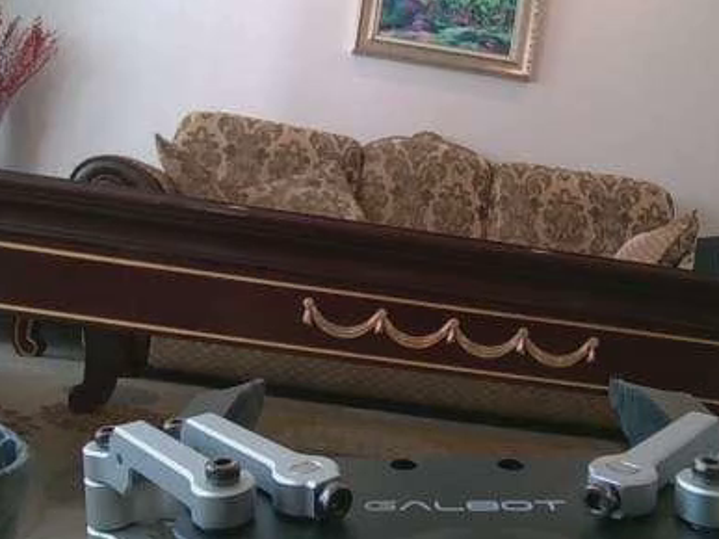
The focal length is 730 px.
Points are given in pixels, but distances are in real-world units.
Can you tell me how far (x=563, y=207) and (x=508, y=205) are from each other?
0.729ft

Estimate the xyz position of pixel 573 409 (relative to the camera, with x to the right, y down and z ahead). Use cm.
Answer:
(65.9, 43.0, 222.9)

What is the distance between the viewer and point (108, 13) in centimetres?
316.3

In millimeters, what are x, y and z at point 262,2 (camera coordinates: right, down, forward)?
(-423, -1175, 3164)

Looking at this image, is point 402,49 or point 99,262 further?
point 402,49

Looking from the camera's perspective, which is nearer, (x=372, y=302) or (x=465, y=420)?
(x=372, y=302)

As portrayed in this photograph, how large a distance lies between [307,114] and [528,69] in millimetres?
1000

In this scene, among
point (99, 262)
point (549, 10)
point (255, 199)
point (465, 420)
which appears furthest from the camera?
point (549, 10)

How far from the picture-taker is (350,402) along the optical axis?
228.1 cm

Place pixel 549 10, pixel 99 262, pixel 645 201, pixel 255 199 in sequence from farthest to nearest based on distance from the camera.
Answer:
pixel 549 10
pixel 645 201
pixel 255 199
pixel 99 262

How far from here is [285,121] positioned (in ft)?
10.416

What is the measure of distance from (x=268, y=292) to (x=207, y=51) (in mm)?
2352

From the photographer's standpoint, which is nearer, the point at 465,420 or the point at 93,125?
the point at 465,420

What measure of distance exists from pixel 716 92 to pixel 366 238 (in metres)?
2.738

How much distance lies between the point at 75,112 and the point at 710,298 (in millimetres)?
2824

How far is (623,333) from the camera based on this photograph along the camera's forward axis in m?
1.102

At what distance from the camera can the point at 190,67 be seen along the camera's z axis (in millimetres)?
3169

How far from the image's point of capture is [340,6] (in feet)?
10.380

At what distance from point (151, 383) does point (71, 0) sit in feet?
6.207

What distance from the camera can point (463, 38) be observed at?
10.372 feet

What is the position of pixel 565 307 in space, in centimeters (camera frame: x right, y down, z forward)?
(31.5, 5.7, 109.9)

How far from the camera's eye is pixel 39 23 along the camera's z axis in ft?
10.212

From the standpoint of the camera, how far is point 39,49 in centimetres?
309.0
